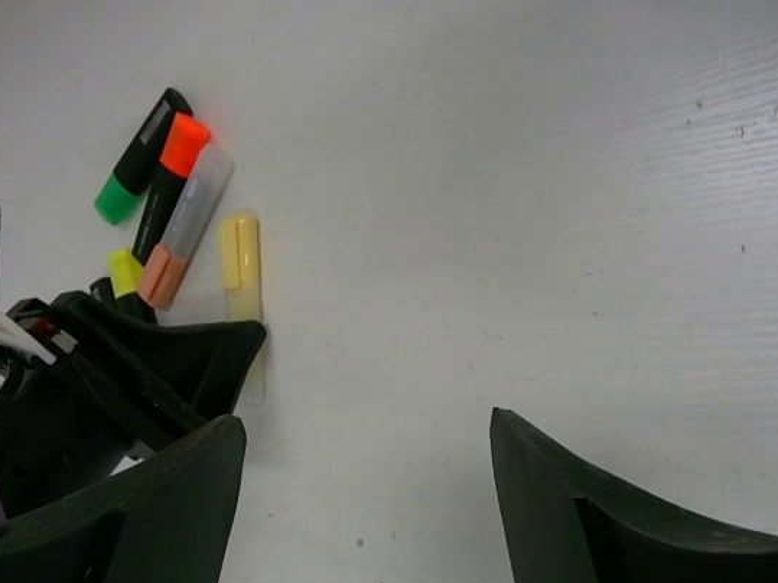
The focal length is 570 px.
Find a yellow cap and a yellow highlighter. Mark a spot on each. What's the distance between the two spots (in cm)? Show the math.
Yellow cap: at (126, 270), depth ~ 39.8 cm
Yellow highlighter: at (241, 263), depth ~ 34.0 cm
Difference across the image ~ 9.6 cm
Depth difference = 39.8 - 34.0 = 5.8 cm
Straight-line distance = sqrt(difference across the image**2 + depth difference**2) = sqrt(9.6**2 + 5.8**2) = 11.2 cm
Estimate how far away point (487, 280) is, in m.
0.27
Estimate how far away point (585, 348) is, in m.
0.25
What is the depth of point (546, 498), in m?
0.10
